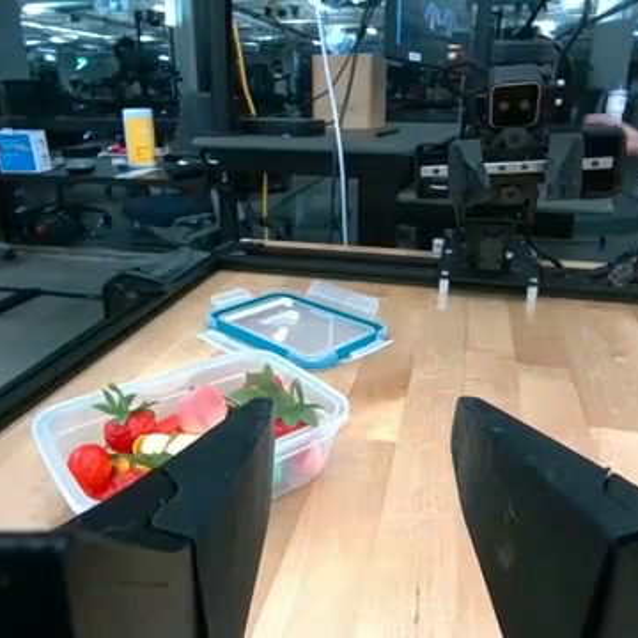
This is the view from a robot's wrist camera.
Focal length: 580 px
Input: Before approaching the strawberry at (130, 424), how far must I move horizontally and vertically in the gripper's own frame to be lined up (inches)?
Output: It's 4.9 in left and 4.8 in down in the gripper's frame.
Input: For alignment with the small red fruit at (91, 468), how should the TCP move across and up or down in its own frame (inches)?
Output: Go 5.3 in left and 5.0 in down.
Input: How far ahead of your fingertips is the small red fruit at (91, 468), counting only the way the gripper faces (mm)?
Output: Looks like 173 mm.
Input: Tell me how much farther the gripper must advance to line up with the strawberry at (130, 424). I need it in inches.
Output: About 8.3 in along the axis.
